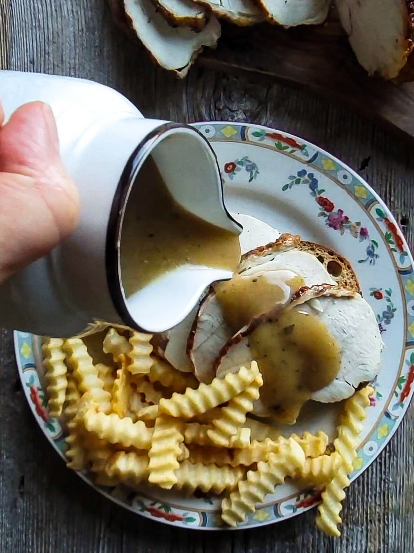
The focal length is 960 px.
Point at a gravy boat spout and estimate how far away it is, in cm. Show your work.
Pixel: (189, 195)
Endpoints: (150, 332), (188, 127)
Apparent span = √((188 - 150)² + (332 - 127)²) = 208 px
Physical span ≈ 9.9 cm
Distance from the camera = focal length · physical span / apparent span = 960 · 9.9 / 208 = 45.7 cm
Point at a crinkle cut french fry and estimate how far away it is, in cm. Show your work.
Pixel: (347, 460)
Endpoints: (326, 533), (362, 388)
Apparent span = √((362 - 326)² + (533 - 388)²) = 149 px
Physical span ≈ 8.6 cm
Distance from the camera = focal length · physical span / apparent span = 960 · 8.6 / 149 = 55.4 cm
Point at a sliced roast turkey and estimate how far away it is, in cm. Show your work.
Pixel: (308, 351)
Endpoints: (219, 376), (376, 323)
Apparent span = √((376 - 219)² + (376 - 323)²) = 166 px
Physical span ≈ 9.4 cm
Distance from the camera = focal length · physical span / apparent span = 960 · 9.4 / 166 = 54.4 cm
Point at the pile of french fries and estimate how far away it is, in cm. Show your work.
Pixel: (188, 429)
Endpoints: (48, 385), (348, 479)
Apparent span = √((348 - 48)² + (479 - 385)²) = 314 px
Physical span ≈ 17.7 cm
Distance from the camera = focal length · physical span / apparent span = 960 · 17.7 / 314 = 54.1 cm
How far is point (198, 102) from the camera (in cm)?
60.0
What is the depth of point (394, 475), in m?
0.600
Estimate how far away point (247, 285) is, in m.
0.542
